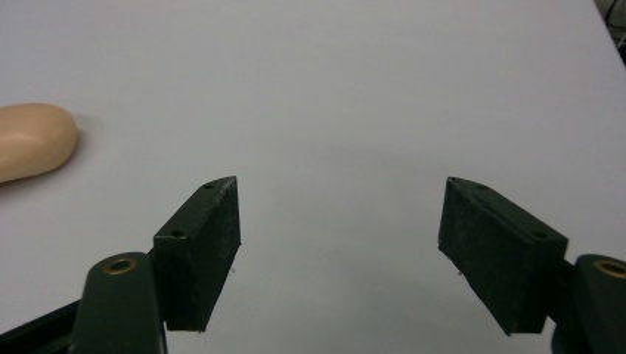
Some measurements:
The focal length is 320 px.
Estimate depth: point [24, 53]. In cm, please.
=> 26.2 cm
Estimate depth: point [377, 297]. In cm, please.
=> 12.8 cm
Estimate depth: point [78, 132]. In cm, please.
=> 19.9 cm
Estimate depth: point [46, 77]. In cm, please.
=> 24.0 cm
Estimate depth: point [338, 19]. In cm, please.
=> 27.7 cm
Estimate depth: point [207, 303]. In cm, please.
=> 7.4 cm
